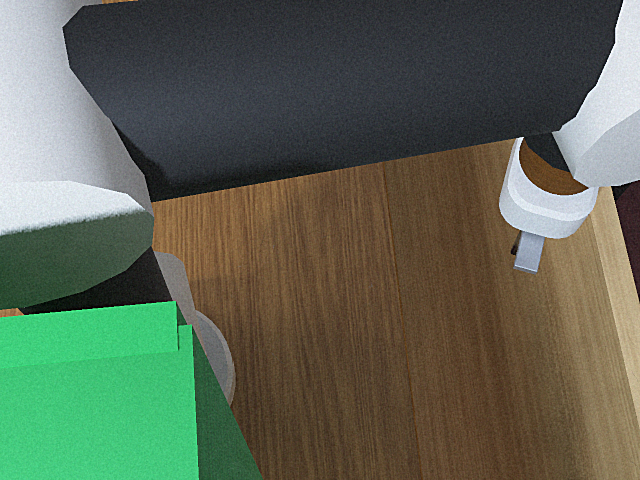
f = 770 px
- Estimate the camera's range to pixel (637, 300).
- 53.3 centimetres.
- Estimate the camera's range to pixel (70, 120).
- 23.6 centimetres.
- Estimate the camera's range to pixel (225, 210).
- 72.0 centimetres.
